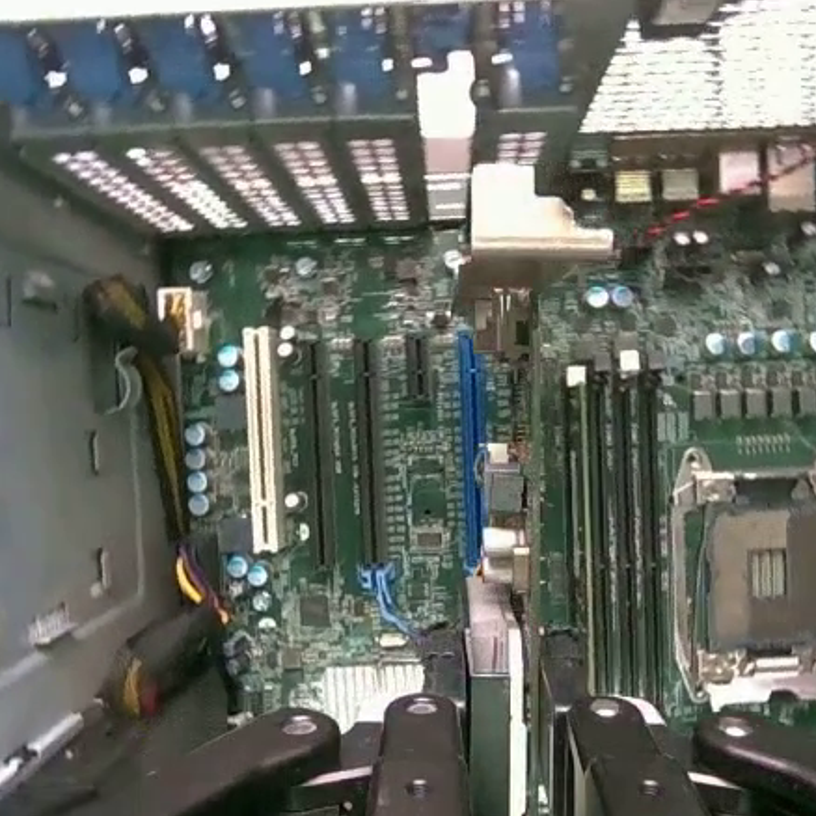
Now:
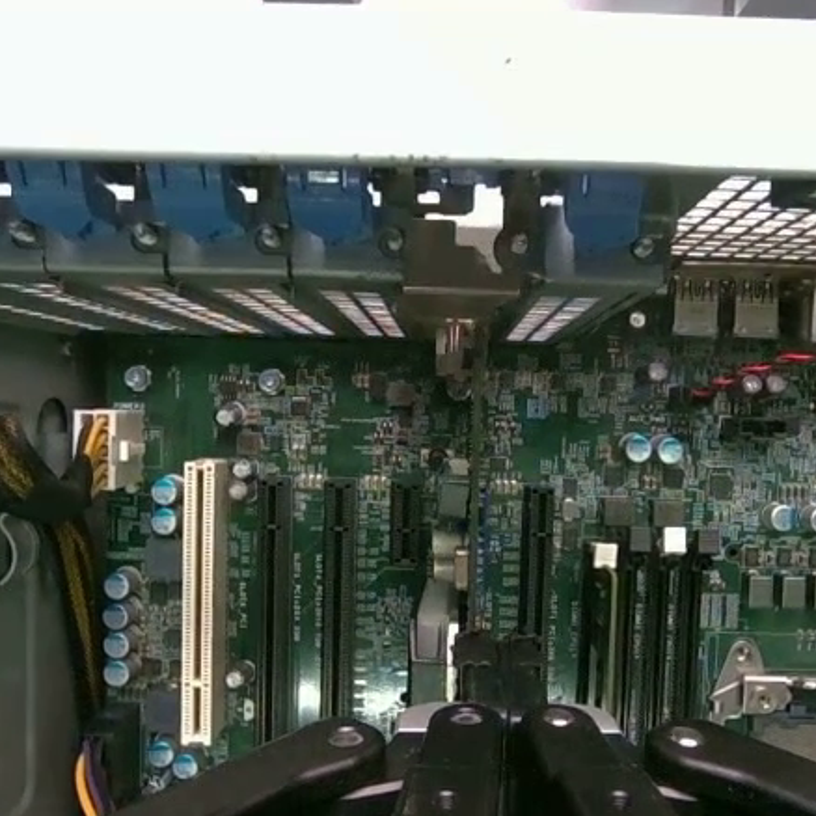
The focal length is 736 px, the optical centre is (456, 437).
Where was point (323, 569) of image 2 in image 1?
[356, 411]
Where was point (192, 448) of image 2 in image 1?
[246, 324]
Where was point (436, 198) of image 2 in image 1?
[428, 62]
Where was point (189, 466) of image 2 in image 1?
[247, 332]
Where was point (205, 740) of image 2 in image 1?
[273, 549]
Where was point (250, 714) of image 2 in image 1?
[305, 535]
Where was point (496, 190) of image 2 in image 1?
[464, 55]
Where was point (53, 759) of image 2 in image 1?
[155, 568]
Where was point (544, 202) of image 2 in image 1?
[495, 61]
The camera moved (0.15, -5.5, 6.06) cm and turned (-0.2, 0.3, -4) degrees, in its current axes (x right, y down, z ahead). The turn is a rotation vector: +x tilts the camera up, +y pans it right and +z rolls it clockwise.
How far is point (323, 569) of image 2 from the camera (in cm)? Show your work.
Match in image 1: (356, 411)
Lens distortion: small
Without the rotation = (356, 411) rotated by (0.2, -0.3, 4) degrees = (354, 401)
Disparity in y = 401 - 569 = -168 px
Pixels from centre = 401 - 437 = -36 px
Depth = (focal length * move down - pixels from centre * move ahead) / disparity = (736 * (-5.5) - (-36) * 6.06) / (-168) = (-4048 - (-218.16)) / (-168) = -3829.84 / (-168) = 22.8 cm
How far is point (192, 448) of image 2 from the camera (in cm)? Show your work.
Match in image 1: (246, 324)
Lens distortion: small
Without the rotation = (246, 324) rotated by (0.2, -0.3, 4) degrees = (250, 307)
Disparity in y = 307 - 448 = -141 px
Pixels from centre = 307 - 437 = -130 px
Depth = (focal length * move down - pixels from centre * move ahead) / disparity = (736 * (-5.5) - (-130) * 6.06) / (-141) = (-4048 - (-787.8)) / (-141) = -3260.2 / (-141) = 23.1 cm
